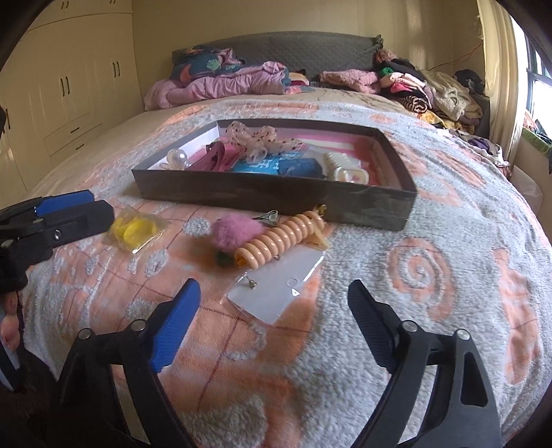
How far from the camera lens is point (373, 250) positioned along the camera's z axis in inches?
5.99

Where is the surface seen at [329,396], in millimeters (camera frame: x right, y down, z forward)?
(29, 88, 80)

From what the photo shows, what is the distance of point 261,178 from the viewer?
0.546 feet

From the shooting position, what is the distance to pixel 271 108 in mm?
611

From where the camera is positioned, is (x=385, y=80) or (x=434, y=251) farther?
(x=385, y=80)

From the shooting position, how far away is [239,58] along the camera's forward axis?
1551 mm

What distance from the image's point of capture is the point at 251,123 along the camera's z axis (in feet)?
1.165

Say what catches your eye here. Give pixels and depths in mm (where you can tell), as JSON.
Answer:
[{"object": "clear earring card", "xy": [279, 296]}, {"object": "shallow dark box", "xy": [276, 196], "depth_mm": 175}, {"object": "orange spiral tie", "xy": [283, 234]}, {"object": "pink pompom", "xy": [231, 231], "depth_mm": 140}, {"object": "small metal clip", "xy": [269, 217], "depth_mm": 157}, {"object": "wardrobe", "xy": [69, 86]}]

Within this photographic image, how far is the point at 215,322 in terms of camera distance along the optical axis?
11.9 cm

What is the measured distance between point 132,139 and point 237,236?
2.198 feet

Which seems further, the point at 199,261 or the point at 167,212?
the point at 167,212

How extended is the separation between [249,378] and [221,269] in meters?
0.080

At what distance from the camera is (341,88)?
1.340 metres

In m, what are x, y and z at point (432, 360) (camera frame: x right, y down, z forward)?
(0.059, 0.050, 0.050)

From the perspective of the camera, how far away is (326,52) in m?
1.397

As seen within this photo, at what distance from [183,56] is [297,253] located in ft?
6.525

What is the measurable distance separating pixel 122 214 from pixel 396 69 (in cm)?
188.2

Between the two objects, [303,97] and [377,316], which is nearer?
[377,316]
